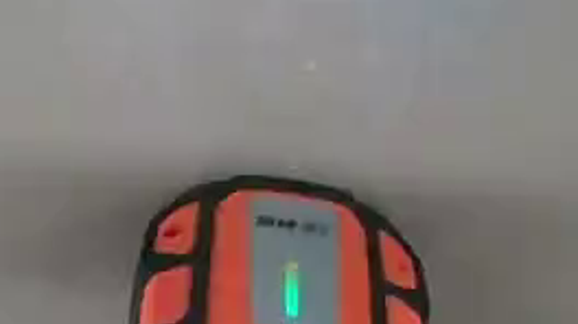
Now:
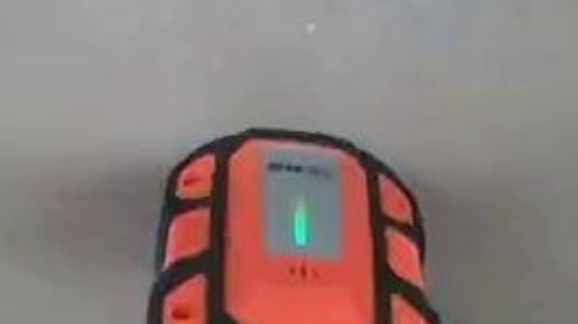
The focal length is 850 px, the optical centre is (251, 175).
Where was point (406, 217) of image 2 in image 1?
[408, 281]
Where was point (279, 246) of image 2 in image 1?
[267, 318]
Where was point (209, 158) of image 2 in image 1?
[192, 207]
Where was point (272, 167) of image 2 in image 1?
[262, 222]
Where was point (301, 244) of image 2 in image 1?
[291, 316]
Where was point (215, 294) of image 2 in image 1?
out of view
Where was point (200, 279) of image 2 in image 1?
out of view
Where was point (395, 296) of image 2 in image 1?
out of view
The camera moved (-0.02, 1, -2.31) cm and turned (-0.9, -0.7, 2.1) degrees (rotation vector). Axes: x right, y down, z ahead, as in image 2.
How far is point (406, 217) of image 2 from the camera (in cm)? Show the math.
Match in image 1: (408, 281)
Lens distortion: small
With the camera's turn undone = (408, 281) rotated by (0.9, 0.7, -2.1) degrees = (422, 262)
Shift in y = 262 - 217 = 45 px
Pixels from centre = 262 - 175 = 87 px
Depth = (focal length * move down - pixels from centre * move ahead) / shift = (850 * 1 - 87 * (-2.31)) / 45 = (850 - (-200.97)) / 45 = 1050.97 / 45 = 23.4 cm
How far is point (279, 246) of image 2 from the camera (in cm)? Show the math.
Match in image 1: (267, 318)
Lens distortion: small
With the camera's turn undone = (267, 318) rotated by (0.9, 0.7, -2.1) degrees = (282, 303)
Shift in y = 303 - 246 = 57 px
Pixels from centre = 303 - 175 = 128 px
Depth = (focal length * move down - pixels from centre * move ahead) / shift = (850 * 1 - 128 * (-2.31)) / 57 = (850 - (-295.68)) / 57 = 1145.68 / 57 = 20.1 cm
